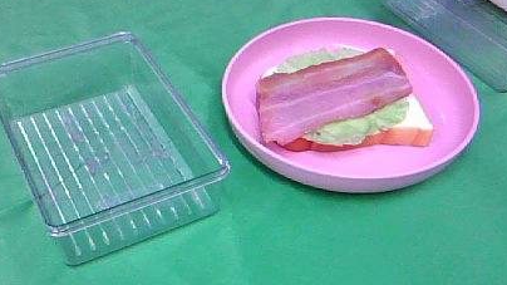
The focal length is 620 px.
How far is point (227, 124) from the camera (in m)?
0.537
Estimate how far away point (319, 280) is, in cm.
43.2
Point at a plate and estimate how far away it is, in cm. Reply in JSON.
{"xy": [378, 168], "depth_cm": 49.7}
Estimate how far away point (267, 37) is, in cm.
56.8
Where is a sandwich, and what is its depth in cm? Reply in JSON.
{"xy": [328, 101], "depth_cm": 50.7}
